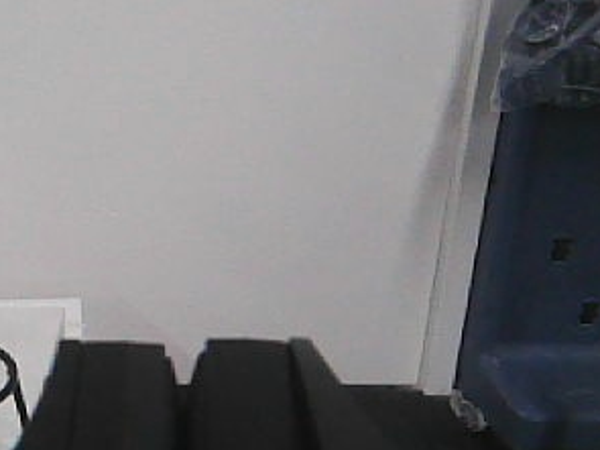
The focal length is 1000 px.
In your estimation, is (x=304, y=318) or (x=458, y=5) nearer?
(x=458, y=5)

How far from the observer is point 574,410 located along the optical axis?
0.794 meters

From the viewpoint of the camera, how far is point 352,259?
2.714 feet

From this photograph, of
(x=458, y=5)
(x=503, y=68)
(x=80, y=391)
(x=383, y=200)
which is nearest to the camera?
(x=80, y=391)

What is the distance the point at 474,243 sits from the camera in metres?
0.827

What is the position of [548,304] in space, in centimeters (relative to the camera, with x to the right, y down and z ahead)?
(19.7, 6.2, 84.6)

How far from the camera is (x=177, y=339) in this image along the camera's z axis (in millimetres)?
827

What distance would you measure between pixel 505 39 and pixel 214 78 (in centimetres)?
20.7

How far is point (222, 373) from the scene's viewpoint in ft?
0.358

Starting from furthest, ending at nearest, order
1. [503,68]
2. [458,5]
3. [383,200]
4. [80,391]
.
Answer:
[383,200] > [458,5] > [503,68] > [80,391]

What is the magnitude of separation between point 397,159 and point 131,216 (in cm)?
21.3

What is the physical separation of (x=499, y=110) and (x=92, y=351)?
698mm

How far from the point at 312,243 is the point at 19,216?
232mm

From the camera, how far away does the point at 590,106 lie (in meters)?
0.715

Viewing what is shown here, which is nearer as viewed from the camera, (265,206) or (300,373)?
(300,373)

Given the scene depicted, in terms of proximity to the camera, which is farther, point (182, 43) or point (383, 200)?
point (383, 200)

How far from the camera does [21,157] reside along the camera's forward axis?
2.409 ft

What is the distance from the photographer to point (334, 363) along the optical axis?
863mm

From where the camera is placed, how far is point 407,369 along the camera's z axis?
882mm

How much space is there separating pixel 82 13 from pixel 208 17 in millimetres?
91

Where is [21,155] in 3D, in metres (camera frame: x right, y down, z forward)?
(-0.207, -0.051, 0.733)

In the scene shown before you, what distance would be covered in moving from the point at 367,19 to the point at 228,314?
0.861 feet

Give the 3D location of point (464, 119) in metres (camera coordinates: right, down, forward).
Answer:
(0.125, -0.082, 0.788)
